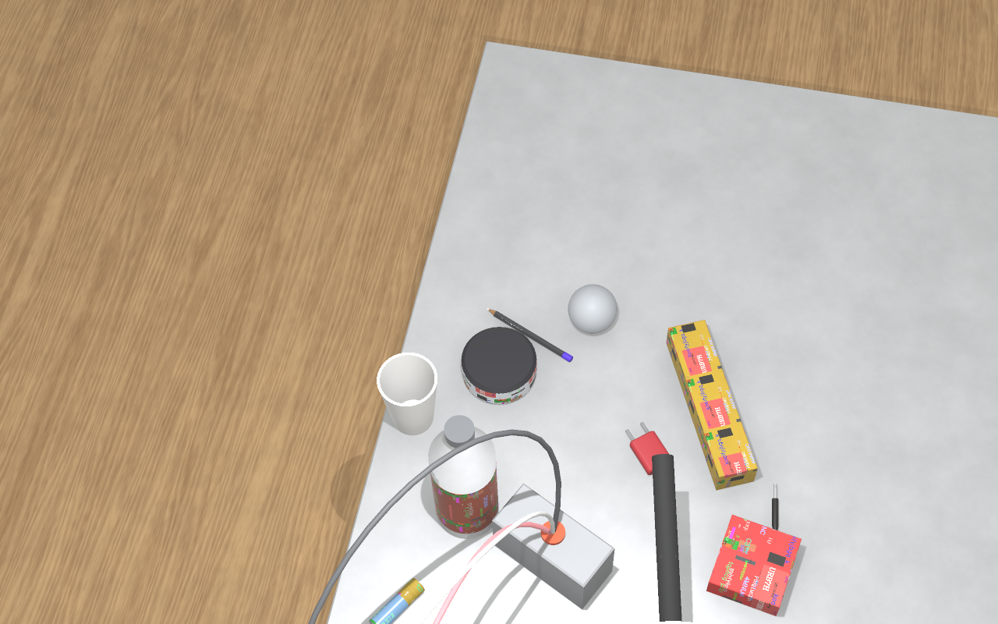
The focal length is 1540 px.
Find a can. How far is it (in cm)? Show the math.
Position in the image: (499, 365)
Opposite edges: (499, 327), (499, 403)
Size in pixels = 403 - 327 = 76 px
Real size: about 8.9 cm
Distance from the camera = focal length * real size / size in pixels = 1540 * 8.9 / 76 = 180.3 cm
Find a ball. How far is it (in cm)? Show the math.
Position in the image: (592, 309)
Opposite edges: (568, 308), (617, 308)
Size in pixels = 617 - 568 = 49 px
Real size: about 5.5 cm
Distance from the camera = focal length * real size / size in pixels = 1540 * 5.5 / 49 = 172.9 cm
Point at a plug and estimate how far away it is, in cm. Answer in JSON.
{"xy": [775, 508], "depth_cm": 165.9}
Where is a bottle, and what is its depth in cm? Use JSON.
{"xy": [464, 480], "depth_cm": 153.2}
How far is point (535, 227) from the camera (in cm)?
185.6
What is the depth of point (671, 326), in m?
1.783
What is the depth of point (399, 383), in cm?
170.5
